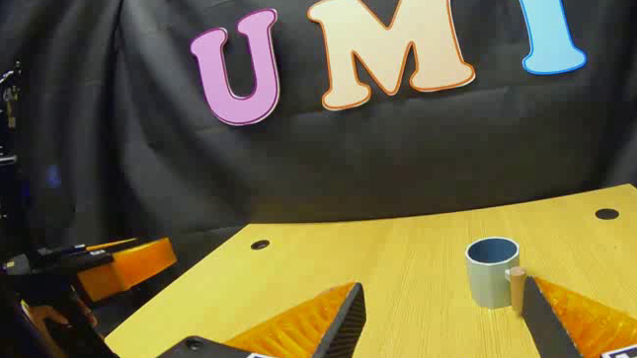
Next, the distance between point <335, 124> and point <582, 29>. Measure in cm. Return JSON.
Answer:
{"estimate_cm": 68.9}
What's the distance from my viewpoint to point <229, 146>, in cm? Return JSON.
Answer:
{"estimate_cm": 80.6}
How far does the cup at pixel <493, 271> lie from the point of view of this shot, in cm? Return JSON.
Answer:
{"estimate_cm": 35.2}
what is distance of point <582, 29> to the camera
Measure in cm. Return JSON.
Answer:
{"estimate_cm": 47.8}
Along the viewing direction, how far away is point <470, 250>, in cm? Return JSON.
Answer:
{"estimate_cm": 40.2}
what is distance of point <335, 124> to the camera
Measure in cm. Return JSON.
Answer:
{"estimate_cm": 76.6}
